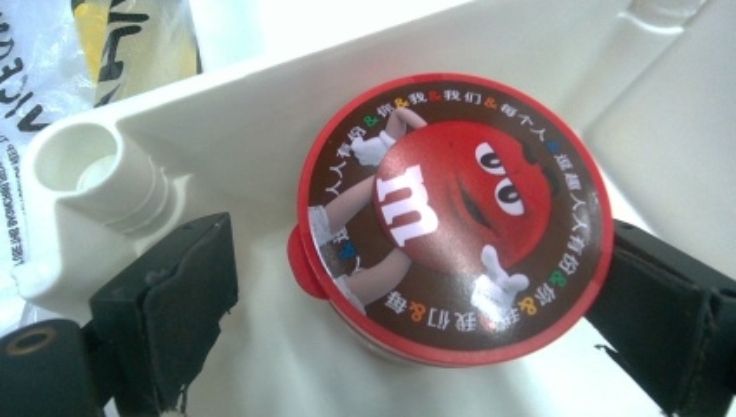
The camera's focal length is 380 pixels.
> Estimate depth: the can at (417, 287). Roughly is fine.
Maybe 7 cm.
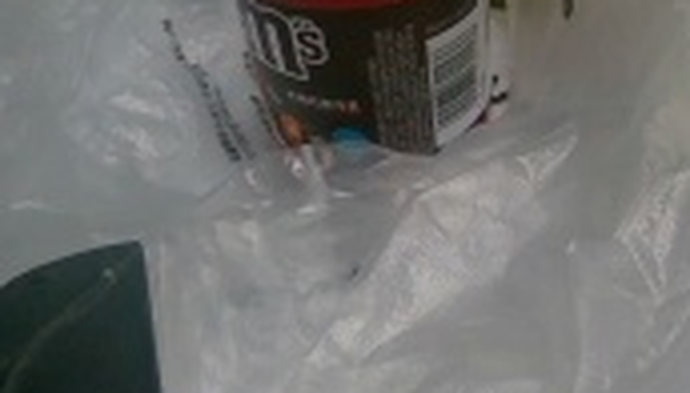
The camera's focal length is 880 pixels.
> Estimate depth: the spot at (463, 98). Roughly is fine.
Maybe 23 cm.
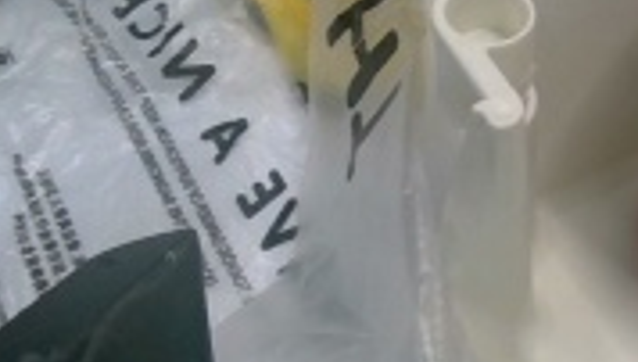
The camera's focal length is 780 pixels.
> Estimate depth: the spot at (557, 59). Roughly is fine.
Maybe 16 cm.
